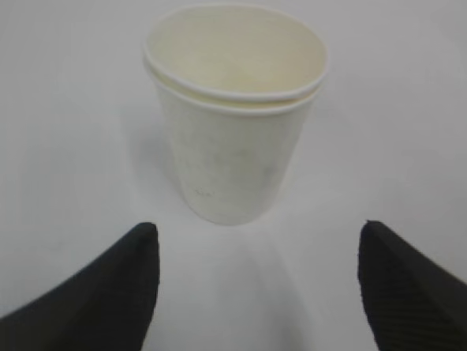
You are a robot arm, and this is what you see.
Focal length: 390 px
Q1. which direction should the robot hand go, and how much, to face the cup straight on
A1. 0.4 inches to the left, 1.5 inches up.

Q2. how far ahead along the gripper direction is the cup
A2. 3.7 inches.

